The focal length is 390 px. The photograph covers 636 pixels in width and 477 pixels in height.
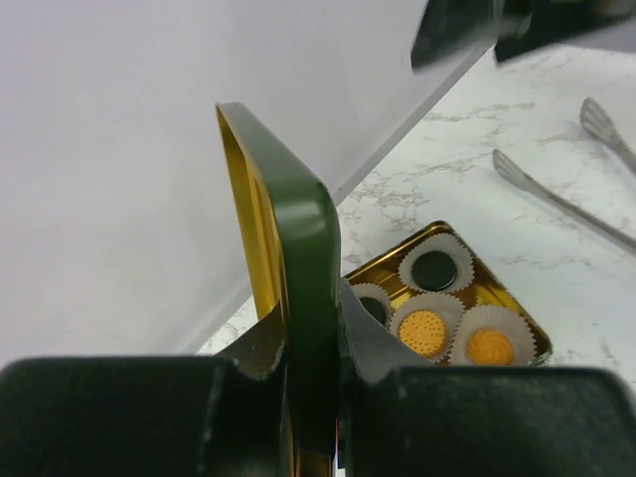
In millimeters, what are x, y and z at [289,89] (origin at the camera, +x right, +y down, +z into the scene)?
(-41, -179, 463)

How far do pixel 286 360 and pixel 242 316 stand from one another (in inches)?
17.82

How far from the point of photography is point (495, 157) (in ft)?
1.572

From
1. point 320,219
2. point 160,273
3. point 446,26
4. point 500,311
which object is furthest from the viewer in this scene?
point 160,273

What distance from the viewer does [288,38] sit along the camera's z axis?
43.2 centimetres

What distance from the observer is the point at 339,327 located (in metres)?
0.096

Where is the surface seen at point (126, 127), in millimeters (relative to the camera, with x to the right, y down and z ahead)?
(-187, -107, 366)

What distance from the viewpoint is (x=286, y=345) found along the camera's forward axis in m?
0.087

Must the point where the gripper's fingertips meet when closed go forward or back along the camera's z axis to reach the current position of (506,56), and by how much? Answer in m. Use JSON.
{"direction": "forward", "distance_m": 0.110}

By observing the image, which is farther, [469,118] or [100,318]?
[469,118]

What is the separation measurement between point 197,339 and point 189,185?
0.218 m

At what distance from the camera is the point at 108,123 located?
356mm

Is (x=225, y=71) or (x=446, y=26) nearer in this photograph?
(x=446, y=26)

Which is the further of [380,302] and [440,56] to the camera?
[380,302]

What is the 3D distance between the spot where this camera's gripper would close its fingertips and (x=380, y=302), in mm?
289

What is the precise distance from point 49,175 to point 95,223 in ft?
0.203

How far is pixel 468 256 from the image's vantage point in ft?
1.303

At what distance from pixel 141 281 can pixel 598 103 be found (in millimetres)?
602

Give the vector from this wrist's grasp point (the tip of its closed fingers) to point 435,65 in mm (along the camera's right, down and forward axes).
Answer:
(66, -119, 73)

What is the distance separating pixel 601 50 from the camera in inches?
20.99

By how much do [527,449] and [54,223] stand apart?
43.0cm

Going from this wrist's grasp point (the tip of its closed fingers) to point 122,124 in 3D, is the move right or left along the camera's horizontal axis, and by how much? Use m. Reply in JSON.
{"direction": "left", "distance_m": 0.188}

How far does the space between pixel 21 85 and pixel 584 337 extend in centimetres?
52.5

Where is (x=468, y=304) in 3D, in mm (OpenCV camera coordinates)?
(142, 63, 380)

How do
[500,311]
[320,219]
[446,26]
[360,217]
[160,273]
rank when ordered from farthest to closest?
1. [360,217]
2. [160,273]
3. [500,311]
4. [446,26]
5. [320,219]

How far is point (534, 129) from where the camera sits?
0.503 meters

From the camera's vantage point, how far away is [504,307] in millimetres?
362
